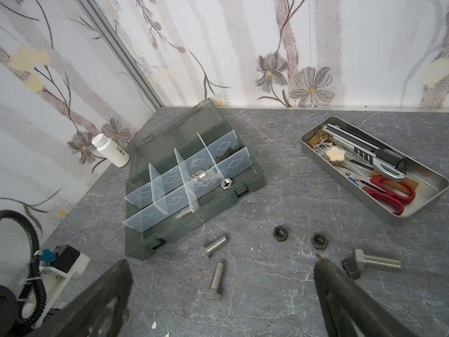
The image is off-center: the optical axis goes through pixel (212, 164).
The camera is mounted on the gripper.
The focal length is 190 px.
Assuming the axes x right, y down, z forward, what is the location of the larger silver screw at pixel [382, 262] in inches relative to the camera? (8.0, 4.7, 9.4)
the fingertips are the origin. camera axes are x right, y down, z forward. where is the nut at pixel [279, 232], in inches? (3.8, 2.3, 8.8)
